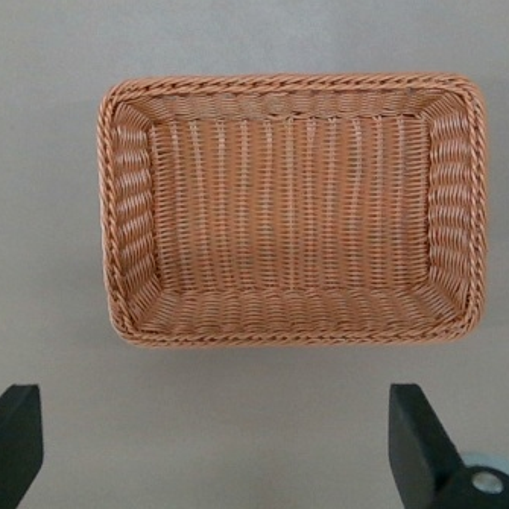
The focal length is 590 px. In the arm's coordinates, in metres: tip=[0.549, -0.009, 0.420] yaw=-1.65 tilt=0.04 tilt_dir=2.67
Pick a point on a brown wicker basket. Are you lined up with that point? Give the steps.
Brown wicker basket: at (294, 85)
Where the gripper would land: (251, 183)
Error right in the picture ~ 0.041 m
Error up in the picture ~ 0.094 m
Picture right, in the arm's axes = (cos(yaw), sin(yaw)) = (cos(-1.65), sin(-1.65)) = (-0.079, -0.997)
Picture up, in the arm's axes = (-sin(yaw), cos(yaw)) = (0.997, -0.079)
Move = error right * picture right + error up * picture up = 0.041 * (-0.079, -0.997) + 0.094 * (0.997, -0.079) = (0.090, -0.048) m
Goal = tip + move = (0.549, -0.009) + (0.090, -0.048) = (0.639, -0.057) m
Distance to move = sqrt(0.090**2 + (-0.048)**2) = 0.102 m
Lined up (within 0.02 m)? 0.102 >= 0.02, so no
